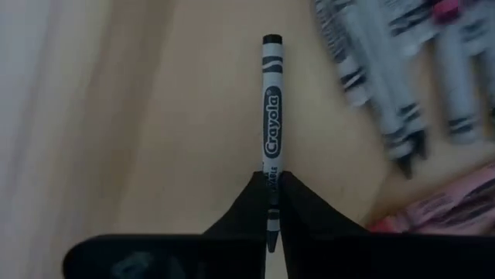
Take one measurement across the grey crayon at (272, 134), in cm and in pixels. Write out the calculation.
Real size ≈ 9.2 cm
Edge pixels: (272, 34), (272, 252)
Size in pixels = 252 − 34 = 218 px
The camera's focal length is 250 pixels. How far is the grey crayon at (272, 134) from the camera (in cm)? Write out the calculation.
Distance from the camera = focal length × real size ÷ size in pixels = 250 × 9.2 ÷ 218 = 10.6 cm
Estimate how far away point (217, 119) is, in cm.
10.9
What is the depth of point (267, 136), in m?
0.103
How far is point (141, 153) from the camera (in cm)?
11.1
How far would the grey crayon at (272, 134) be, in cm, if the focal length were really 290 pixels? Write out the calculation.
Distance from the camera = focal length × real size ÷ size in pixels = 290 × 9.2 ÷ 218 = 12.2 cm
